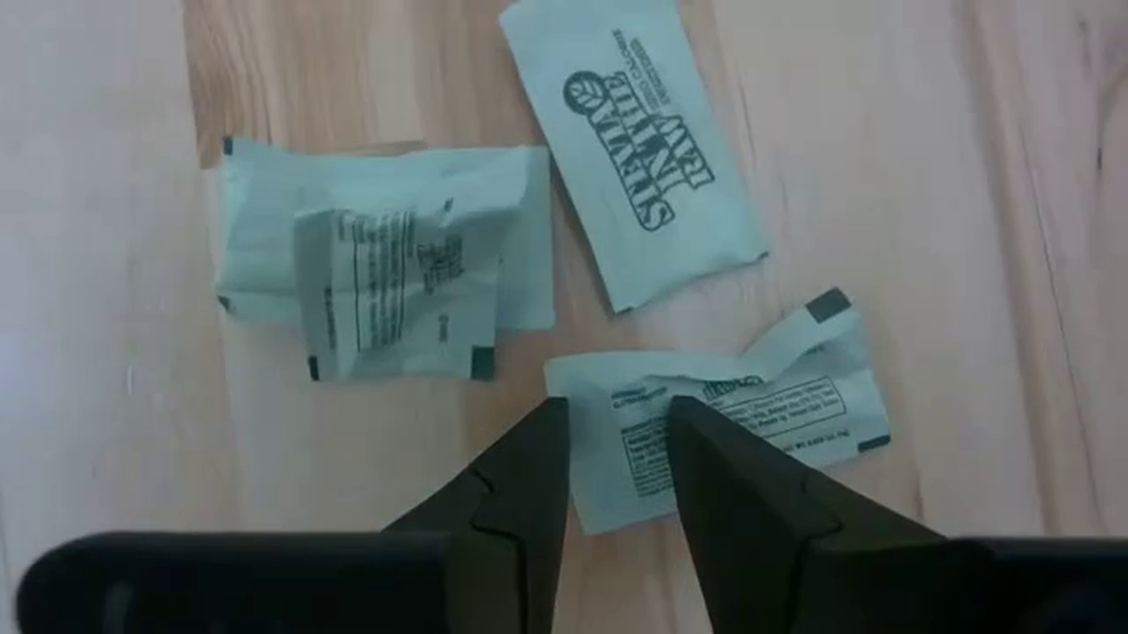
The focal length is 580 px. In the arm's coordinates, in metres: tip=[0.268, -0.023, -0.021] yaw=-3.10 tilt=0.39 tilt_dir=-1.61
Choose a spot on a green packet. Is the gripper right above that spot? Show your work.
Green packet: at (601, 51)
Going straight down, the gripper lands at: (620, 417)
Error right in the picture ~ -0.004 m
Error up in the picture ~ 0.072 m
Picture right, in the arm's axes = (cos(yaw), sin(yaw)) = (cos(-3.10), sin(-3.10)) = (-0.999, -0.042)
Picture up, in the arm's axes = (-sin(yaw), cos(yaw)) = (0.042, -0.999)
Move = error right * picture right + error up * picture up = -0.004 * (-0.999, -0.042) + 0.072 * (0.042, -0.999) = (0.007, -0.072) m
Target = tip + move = (0.268, -0.023) + (0.007, -0.072) = (0.275, -0.095) m
Distance to move = sqrt(0.007**2 + (-0.072)**2) = 0.072 m
Lined up (within 0.02 m)? 0.072 >= 0.02, so no
